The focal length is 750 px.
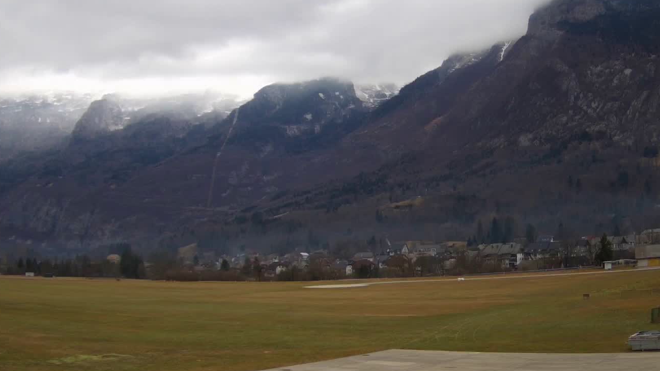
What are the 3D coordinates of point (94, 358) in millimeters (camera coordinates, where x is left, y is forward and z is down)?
(14587, 46046, 10693)

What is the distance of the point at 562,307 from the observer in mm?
75279

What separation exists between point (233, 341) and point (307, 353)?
830 centimetres

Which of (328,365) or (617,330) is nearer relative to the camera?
(328,365)

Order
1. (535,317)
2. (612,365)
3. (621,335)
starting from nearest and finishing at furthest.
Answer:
(612,365)
(621,335)
(535,317)

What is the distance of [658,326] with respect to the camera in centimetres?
5574

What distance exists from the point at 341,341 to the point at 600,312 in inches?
953

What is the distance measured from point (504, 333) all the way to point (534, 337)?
3197 mm

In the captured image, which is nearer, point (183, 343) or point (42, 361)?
point (42, 361)

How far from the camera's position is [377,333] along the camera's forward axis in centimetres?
6362

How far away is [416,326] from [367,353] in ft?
55.7

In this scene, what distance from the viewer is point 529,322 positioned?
64.9m

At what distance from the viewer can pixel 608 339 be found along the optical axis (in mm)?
53515

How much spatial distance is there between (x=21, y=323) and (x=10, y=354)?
18.3 meters

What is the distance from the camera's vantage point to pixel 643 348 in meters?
47.7

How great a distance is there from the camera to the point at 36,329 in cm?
5894

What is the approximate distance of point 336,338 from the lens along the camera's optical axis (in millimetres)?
60518

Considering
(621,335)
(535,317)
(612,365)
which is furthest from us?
(535,317)

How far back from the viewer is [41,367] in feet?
137

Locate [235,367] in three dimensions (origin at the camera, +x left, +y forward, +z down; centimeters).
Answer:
(576, 4555, 1098)

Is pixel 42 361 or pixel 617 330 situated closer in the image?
pixel 42 361

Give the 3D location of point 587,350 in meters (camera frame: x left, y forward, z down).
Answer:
(-16.38, 49.59, 10.48)

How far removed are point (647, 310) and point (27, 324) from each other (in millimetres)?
52329
